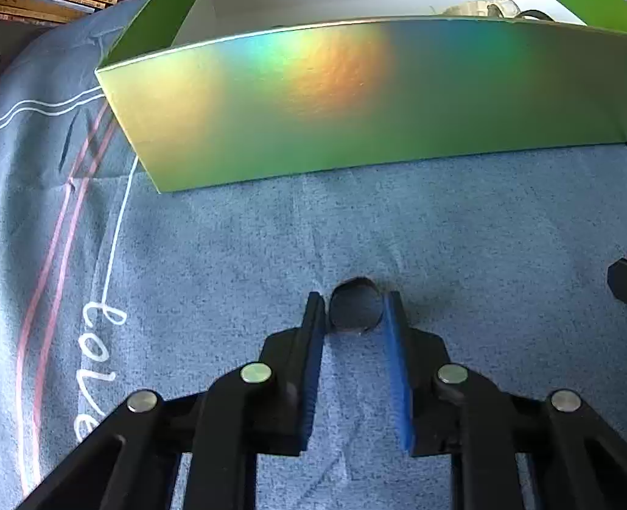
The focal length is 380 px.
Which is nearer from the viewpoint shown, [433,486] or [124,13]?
[433,486]

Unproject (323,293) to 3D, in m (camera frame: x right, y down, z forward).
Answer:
(0.004, 0.015, 0.140)

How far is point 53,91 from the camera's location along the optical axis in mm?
256

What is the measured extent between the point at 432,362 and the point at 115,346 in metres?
0.122

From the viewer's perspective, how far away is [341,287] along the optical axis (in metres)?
0.140

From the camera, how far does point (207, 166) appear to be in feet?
0.520

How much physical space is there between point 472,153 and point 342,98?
0.241 feet

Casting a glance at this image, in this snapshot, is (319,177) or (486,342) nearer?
(486,342)

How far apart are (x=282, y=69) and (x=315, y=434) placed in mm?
124

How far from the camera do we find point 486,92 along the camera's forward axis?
0.131 m

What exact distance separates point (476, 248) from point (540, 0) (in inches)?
9.32

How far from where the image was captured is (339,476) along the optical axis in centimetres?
10.6

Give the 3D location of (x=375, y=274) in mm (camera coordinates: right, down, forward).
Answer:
(24, 8, 142)

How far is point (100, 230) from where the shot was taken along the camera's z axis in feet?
0.550

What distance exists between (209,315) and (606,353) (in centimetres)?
15.6

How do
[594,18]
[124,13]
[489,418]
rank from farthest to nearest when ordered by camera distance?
[124,13] → [594,18] → [489,418]

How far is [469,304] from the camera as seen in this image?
130 millimetres

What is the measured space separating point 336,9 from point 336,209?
0.214 metres

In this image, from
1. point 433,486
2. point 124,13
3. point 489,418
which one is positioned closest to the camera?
point 489,418

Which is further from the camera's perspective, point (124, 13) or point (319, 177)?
point (124, 13)

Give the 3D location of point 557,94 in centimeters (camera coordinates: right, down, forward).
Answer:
(10.9, -6.9, 13.0)

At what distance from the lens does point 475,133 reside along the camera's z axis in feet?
0.498

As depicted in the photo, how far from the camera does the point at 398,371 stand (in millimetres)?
85
